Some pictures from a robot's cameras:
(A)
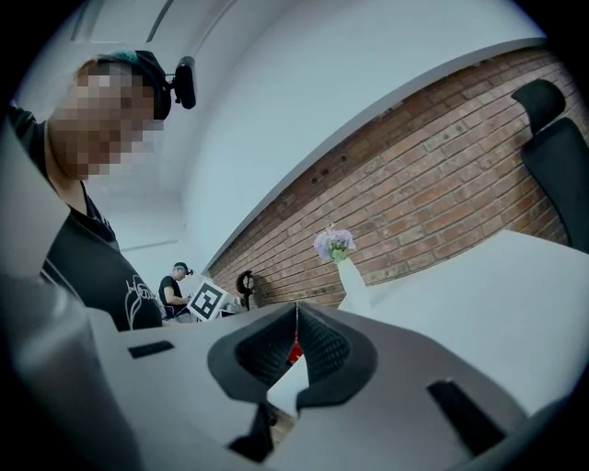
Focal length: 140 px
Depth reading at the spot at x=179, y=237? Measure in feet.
Close to 7 ft.

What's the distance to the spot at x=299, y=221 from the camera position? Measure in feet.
The depth is 3 ft.

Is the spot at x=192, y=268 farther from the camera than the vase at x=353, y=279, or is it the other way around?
My answer is the spot at x=192, y=268.

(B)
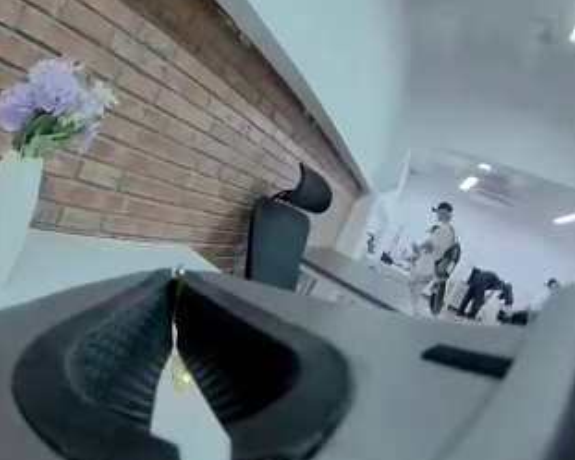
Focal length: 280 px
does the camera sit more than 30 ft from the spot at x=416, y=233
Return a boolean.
False

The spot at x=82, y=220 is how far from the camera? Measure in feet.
Depth: 2 ft.

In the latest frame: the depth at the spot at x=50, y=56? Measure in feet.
It's 1 ft away.

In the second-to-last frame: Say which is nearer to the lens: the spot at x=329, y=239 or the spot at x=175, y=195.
The spot at x=329, y=239 is nearer.

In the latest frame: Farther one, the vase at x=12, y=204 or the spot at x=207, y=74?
The spot at x=207, y=74, I'd say.

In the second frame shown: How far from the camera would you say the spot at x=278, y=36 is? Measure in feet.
It's about 2 ft away.

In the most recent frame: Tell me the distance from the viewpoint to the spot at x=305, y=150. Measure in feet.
Approximately 5 ft.

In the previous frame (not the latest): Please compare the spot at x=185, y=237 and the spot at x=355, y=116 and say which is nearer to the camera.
Looks like the spot at x=355, y=116.

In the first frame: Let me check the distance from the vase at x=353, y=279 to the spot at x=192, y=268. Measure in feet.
9 ft or so.

